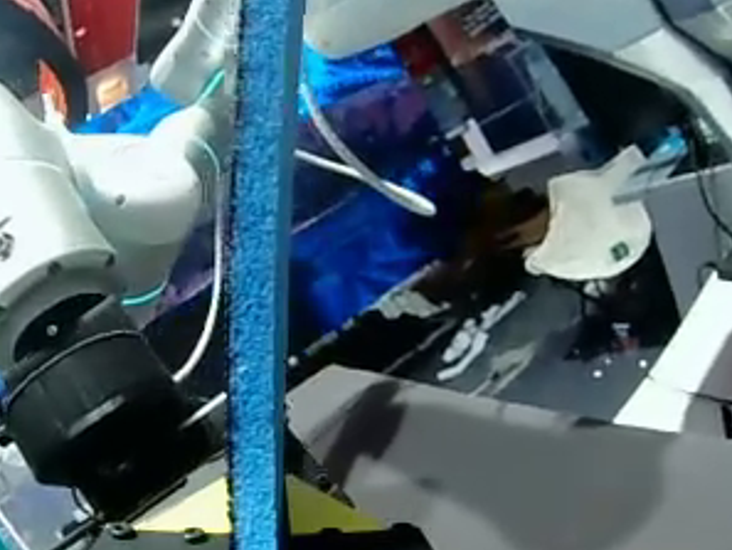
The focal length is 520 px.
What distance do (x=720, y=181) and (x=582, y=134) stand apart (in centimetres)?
140.0

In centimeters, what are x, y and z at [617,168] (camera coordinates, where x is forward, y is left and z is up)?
(184.7, -99.3, 41.0)

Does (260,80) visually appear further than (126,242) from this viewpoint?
No

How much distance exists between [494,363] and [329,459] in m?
1.851

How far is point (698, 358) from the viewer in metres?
0.723

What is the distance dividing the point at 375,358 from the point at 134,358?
2.957 metres

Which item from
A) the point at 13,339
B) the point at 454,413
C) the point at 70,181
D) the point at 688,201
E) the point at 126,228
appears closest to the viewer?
the point at 13,339

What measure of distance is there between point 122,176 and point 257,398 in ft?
1.061

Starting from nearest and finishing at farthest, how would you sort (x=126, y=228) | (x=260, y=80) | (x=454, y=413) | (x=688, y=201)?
(x=260, y=80), (x=126, y=228), (x=454, y=413), (x=688, y=201)

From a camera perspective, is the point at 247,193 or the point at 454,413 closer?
the point at 247,193

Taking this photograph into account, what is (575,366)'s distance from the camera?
1.963m

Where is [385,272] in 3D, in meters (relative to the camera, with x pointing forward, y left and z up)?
(2.990, -0.113, 0.015)

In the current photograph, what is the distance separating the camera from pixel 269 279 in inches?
2.61

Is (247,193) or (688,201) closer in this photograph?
(247,193)

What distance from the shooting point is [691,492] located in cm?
28.7

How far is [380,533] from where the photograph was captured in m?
0.086

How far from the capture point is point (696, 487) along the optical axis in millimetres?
288

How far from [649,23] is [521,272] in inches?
115.52

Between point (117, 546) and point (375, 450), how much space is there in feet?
1.808

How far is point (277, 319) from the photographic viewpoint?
0.067 m

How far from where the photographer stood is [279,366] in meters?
0.069

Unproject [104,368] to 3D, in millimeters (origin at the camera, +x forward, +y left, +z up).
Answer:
(160, 88, -32)

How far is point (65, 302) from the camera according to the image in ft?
0.717
